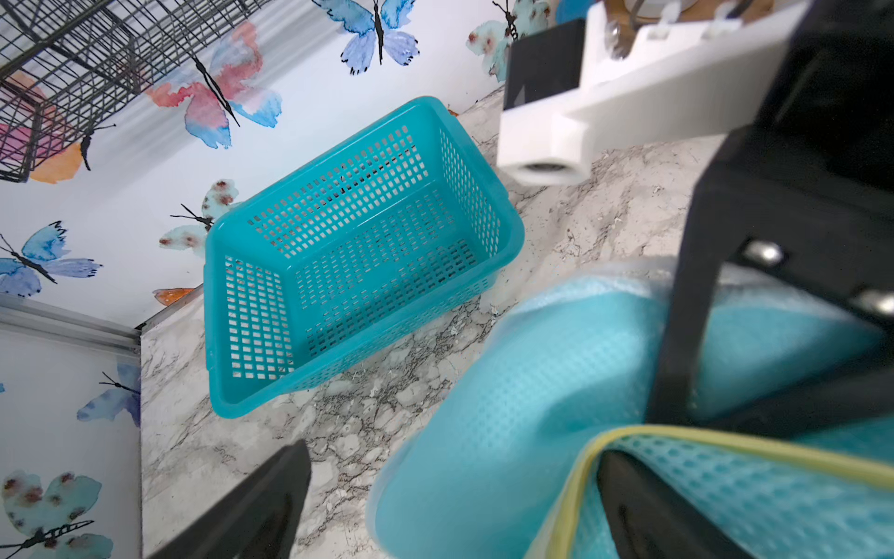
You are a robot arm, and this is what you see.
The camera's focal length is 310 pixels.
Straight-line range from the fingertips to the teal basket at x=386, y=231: 40.8 cm.
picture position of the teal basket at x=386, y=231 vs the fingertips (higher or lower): Higher.
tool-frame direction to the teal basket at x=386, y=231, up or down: Down.
